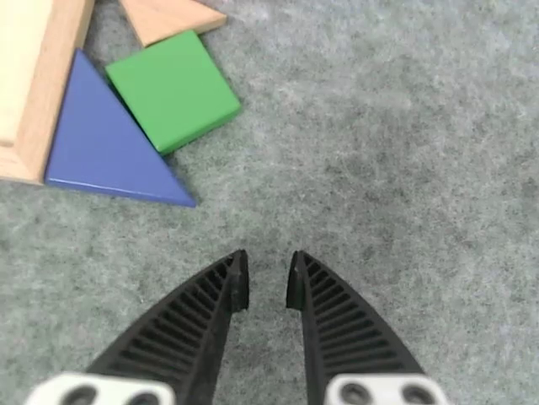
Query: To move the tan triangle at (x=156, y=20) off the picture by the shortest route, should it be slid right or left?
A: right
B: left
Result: B
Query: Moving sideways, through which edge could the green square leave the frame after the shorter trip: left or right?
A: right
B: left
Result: B
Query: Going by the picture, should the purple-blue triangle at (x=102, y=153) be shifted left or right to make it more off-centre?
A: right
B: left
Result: B
